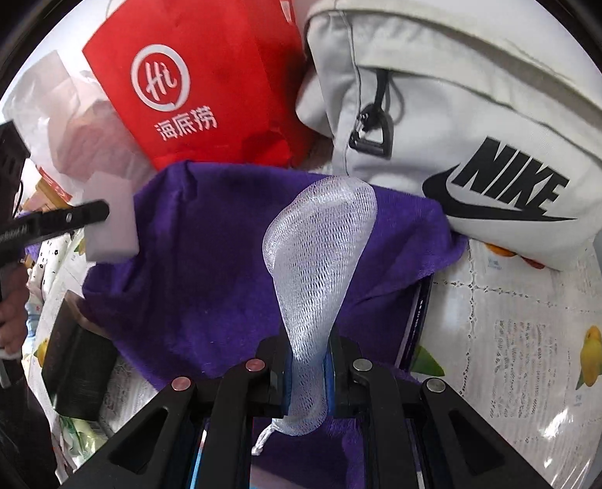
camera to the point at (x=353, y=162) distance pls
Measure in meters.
0.179 meters
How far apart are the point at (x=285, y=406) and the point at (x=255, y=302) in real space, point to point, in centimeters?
11.8 centimeters
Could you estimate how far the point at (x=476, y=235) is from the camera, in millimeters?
161 millimeters
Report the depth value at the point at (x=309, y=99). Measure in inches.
7.5 inches
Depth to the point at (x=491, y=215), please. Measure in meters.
0.135 meters
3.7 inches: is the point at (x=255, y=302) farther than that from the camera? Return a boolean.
True
